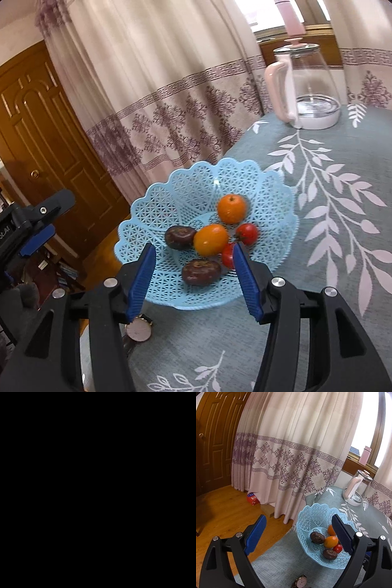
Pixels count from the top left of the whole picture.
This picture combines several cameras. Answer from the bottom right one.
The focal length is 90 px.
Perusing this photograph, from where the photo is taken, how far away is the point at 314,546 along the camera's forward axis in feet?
0.70

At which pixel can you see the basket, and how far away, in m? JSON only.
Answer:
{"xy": [314, 515], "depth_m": 0.285}

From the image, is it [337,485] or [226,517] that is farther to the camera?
[226,517]

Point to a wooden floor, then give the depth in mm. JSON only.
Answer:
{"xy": [224, 512], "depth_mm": 931}

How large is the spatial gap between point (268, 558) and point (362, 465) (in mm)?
775

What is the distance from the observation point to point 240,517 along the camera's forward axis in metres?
0.97

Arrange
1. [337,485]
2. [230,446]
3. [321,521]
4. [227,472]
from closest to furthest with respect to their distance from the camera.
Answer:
[321,521]
[337,485]
[230,446]
[227,472]

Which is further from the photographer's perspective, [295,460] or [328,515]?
[295,460]

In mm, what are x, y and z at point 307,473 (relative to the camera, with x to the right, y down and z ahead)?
(113, -140, 777)

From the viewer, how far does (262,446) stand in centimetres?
94.4

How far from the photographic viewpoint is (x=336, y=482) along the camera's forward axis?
717 millimetres

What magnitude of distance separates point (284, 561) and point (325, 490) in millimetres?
455

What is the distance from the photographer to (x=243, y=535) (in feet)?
0.23

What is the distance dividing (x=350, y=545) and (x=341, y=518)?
26.1 cm

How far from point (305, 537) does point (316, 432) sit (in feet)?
2.23

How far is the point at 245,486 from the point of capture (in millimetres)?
1353

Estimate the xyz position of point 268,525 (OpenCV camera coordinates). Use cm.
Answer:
(-30.6, 42.2, 101.4)

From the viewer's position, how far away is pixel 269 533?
0.93 m

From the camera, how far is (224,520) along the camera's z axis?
852 millimetres
